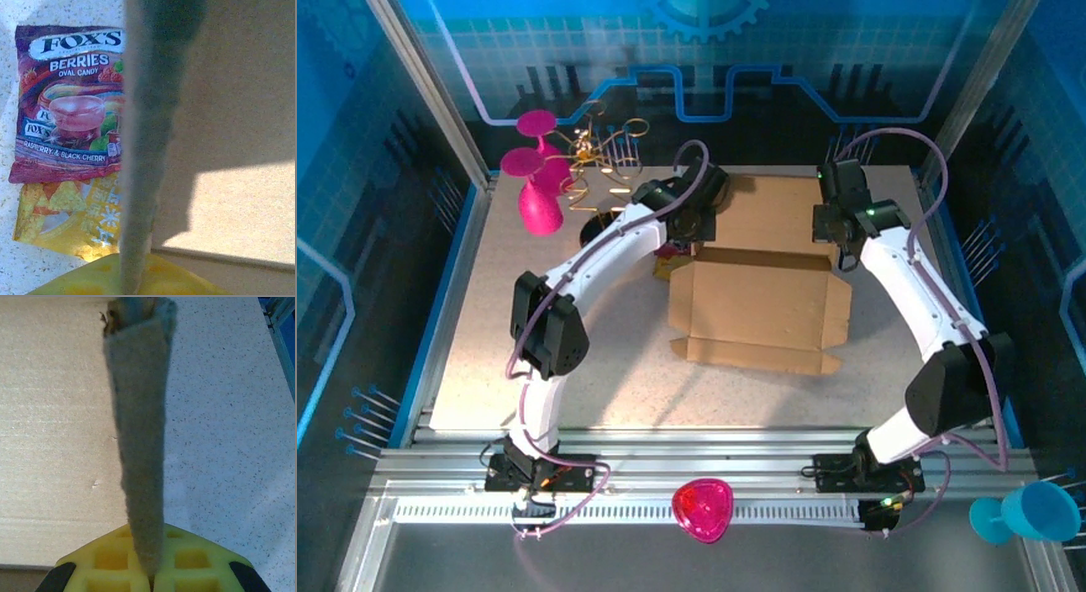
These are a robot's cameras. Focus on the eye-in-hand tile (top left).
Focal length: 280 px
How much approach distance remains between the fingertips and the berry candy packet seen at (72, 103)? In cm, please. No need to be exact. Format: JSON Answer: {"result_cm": 17}
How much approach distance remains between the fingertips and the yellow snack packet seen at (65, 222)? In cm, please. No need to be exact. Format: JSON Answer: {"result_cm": 13}
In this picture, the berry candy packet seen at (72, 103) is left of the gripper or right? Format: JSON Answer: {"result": "left"}
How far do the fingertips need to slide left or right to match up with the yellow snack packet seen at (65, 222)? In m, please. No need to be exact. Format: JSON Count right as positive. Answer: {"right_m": -0.06}
